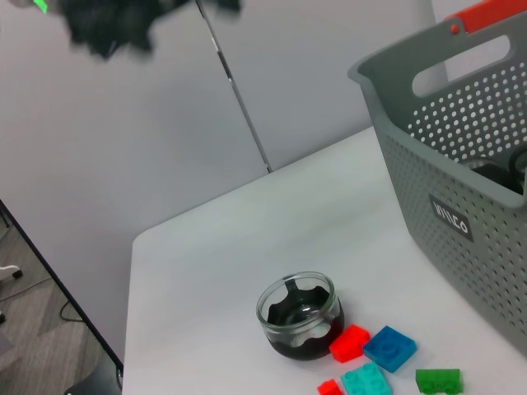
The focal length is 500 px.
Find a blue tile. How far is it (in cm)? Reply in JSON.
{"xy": [389, 349], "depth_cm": 41.5}
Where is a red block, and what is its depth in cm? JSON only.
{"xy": [347, 347], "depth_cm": 42.7}
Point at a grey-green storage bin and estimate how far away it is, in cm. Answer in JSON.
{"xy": [467, 221], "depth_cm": 34.9}
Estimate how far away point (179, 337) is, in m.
0.547
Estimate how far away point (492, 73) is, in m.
0.517
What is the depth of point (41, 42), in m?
0.682
